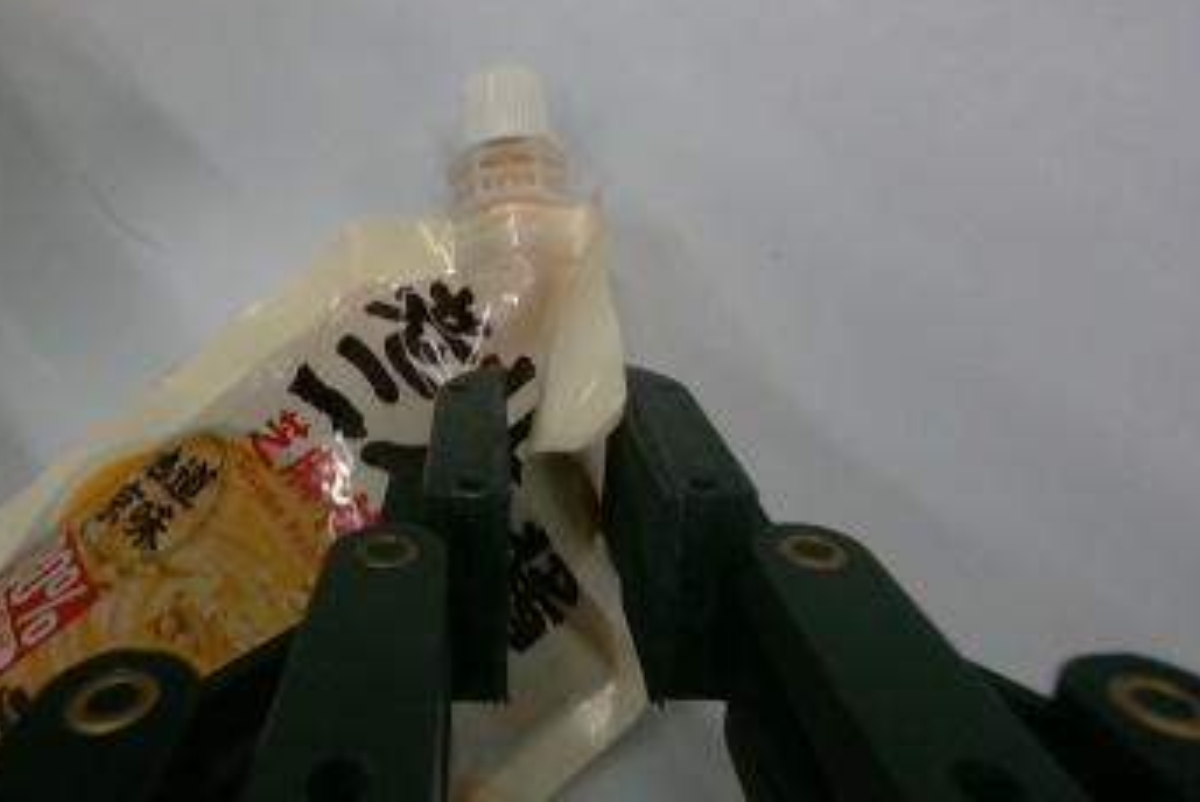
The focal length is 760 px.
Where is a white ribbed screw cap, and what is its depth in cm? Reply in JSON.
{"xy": [502, 106], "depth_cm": 13.6}
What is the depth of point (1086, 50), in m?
0.146
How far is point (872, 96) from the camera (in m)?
0.148
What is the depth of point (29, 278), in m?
0.156
